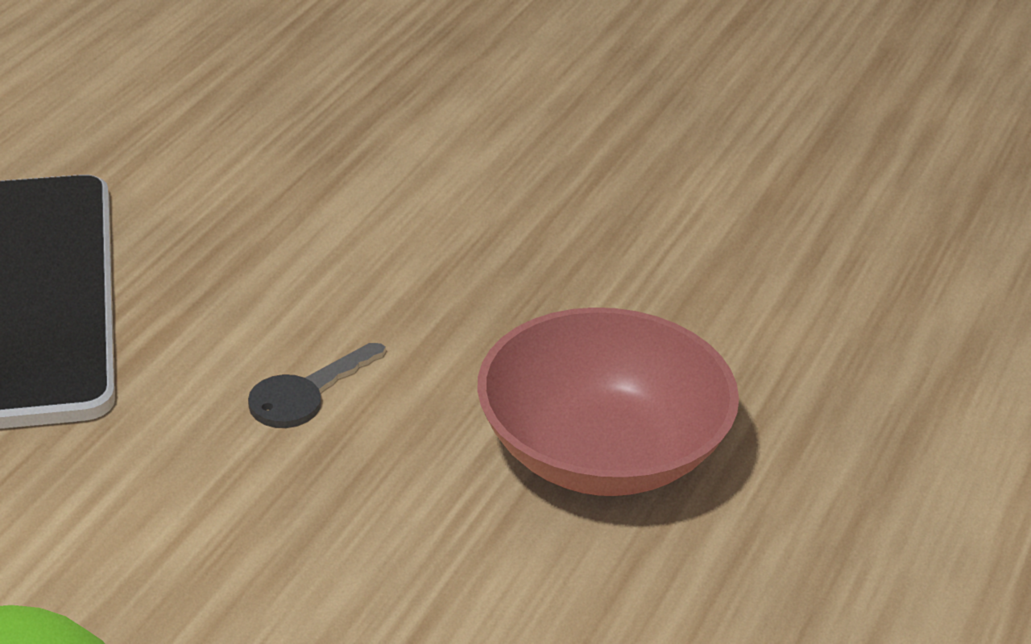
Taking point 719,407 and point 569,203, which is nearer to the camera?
point 719,407

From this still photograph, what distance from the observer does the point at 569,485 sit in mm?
594

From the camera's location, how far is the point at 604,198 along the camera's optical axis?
754 mm

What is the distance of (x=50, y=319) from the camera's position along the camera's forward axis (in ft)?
2.185

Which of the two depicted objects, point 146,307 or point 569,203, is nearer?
point 146,307

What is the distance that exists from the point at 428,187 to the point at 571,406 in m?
0.150

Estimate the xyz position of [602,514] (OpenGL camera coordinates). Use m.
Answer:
(0.029, -0.064, -0.608)

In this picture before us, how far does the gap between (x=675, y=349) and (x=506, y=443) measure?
80 mm

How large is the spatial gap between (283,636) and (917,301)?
286 millimetres

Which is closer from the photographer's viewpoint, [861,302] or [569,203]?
[861,302]

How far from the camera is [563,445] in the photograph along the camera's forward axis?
2.061ft

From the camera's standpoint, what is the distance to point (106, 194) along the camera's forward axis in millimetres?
731

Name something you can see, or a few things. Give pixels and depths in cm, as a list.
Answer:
- key (303, 393): 64.6 cm

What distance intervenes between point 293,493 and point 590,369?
0.115 metres

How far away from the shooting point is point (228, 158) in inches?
30.21

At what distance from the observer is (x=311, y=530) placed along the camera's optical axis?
0.598 m

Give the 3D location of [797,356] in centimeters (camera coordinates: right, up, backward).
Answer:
(10.3, -1.3, -67.7)

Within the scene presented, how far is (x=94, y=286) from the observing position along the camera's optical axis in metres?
0.682
